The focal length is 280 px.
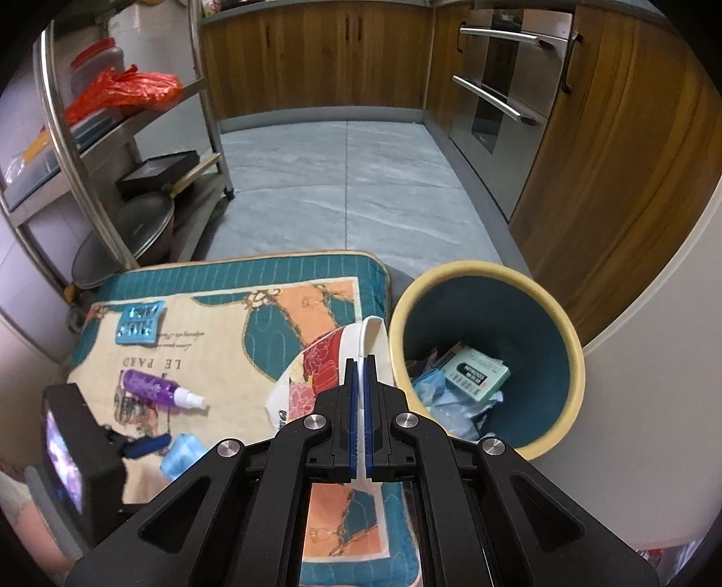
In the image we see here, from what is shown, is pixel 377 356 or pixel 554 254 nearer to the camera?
pixel 377 356

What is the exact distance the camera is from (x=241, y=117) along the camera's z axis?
126.5 centimetres

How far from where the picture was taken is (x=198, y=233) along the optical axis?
648 mm

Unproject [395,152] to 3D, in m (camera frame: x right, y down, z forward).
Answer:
(0.147, -0.648, 1.110)

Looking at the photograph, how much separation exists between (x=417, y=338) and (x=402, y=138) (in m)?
1.17

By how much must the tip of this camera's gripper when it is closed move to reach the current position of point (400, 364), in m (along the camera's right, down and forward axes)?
(0.037, 0.029, 0.140)

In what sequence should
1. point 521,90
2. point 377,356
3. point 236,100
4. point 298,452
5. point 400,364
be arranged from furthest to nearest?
1. point 236,100
2. point 521,90
3. point 400,364
4. point 377,356
5. point 298,452

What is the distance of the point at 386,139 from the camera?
1.19 metres

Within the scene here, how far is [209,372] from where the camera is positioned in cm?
28.9

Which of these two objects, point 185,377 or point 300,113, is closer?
point 185,377

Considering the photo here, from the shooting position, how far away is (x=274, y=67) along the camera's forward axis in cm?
103.9

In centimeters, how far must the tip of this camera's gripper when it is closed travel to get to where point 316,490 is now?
17.9

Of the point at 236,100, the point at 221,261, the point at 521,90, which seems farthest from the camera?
the point at 236,100

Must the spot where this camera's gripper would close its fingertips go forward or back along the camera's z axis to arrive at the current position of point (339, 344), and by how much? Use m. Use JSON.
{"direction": "forward", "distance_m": 0.019}

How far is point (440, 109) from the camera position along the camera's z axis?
105.4 centimetres

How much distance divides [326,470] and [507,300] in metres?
0.38

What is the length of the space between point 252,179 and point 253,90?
727 millimetres

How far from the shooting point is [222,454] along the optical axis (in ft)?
0.20

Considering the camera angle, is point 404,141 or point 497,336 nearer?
point 497,336

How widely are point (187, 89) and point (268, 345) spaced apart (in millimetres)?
680

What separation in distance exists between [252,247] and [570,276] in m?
0.78

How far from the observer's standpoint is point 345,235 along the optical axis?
77.0 centimetres

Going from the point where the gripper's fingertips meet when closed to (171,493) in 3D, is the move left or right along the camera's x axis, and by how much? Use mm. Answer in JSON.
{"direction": "left", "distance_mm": 48}

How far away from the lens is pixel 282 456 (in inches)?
2.44

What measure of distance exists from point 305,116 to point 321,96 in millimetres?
153

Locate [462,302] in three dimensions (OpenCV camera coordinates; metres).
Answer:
(0.148, 0.006, 0.390)

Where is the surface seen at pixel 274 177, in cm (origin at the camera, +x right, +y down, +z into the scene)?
(-33.9, -46.6, 96.4)
